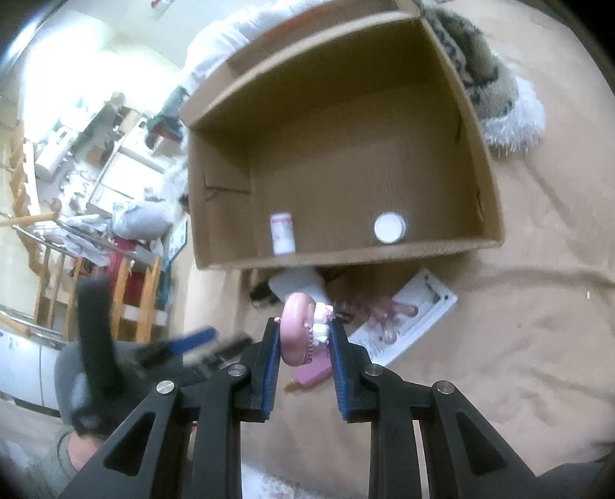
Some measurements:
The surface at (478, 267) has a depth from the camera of 16.5 cm.
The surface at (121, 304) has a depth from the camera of 125.8 cm.
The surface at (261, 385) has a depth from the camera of 7.3 cm.
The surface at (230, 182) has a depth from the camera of 29.1 cm.
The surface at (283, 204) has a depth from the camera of 29.4 cm.
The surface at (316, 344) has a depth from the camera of 10.9 cm.
